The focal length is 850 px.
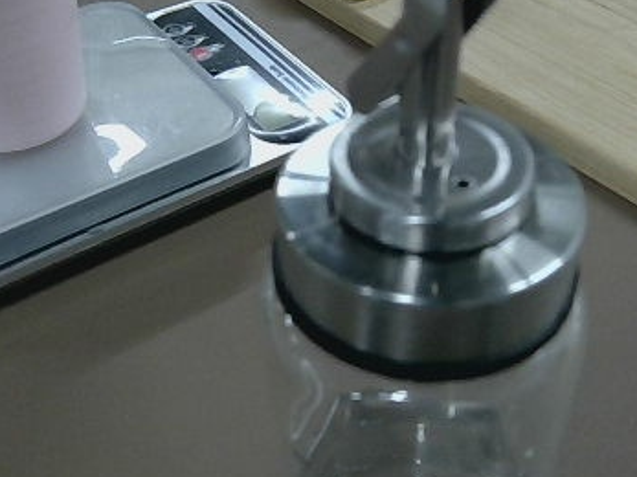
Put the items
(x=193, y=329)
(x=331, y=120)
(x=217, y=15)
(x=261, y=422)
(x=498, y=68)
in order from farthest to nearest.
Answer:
(x=217, y=15), (x=498, y=68), (x=331, y=120), (x=193, y=329), (x=261, y=422)

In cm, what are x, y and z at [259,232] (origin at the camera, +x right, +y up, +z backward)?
(-2.5, 0.3, -36.9)

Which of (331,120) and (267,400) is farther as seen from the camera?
(331,120)

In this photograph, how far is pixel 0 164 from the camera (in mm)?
348

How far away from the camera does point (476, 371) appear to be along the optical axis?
0.130m

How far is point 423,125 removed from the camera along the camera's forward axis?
0.414ft

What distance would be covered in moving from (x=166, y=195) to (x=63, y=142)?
4.8cm

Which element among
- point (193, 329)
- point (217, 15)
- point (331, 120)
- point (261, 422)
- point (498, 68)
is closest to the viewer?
point (261, 422)

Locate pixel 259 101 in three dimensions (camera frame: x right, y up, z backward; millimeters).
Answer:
(-28, 65, -402)

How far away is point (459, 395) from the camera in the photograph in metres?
0.134

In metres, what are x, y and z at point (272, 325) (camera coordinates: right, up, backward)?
(-0.008, -0.015, -0.148)

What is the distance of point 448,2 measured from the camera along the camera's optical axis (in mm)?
108

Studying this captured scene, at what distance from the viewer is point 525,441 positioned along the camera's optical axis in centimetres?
15.0

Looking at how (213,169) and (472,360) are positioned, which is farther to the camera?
(213,169)

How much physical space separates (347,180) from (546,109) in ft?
0.962

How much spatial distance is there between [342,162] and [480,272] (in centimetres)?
2.7

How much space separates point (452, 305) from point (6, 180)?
0.863ft

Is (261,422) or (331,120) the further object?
(331,120)

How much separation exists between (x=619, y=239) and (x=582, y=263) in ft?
0.075

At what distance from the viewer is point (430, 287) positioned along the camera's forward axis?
123 mm

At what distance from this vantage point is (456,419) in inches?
5.43

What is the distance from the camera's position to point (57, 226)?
0.335 m

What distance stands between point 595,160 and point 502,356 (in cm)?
27.2
